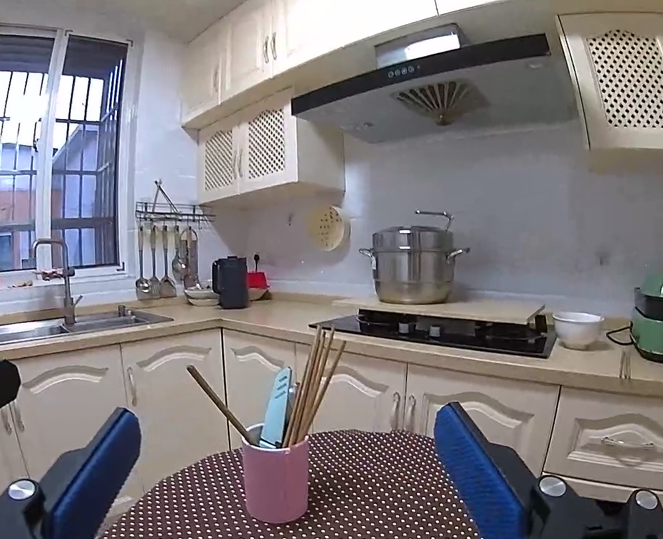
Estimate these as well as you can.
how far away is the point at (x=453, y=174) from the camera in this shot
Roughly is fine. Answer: 1.39m.
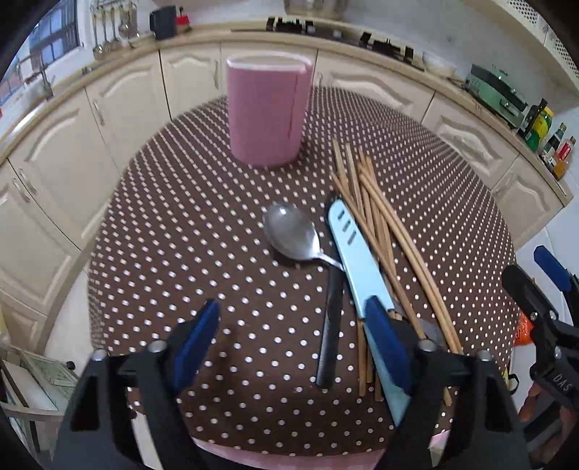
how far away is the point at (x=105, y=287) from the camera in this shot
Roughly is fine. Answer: 0.14m.
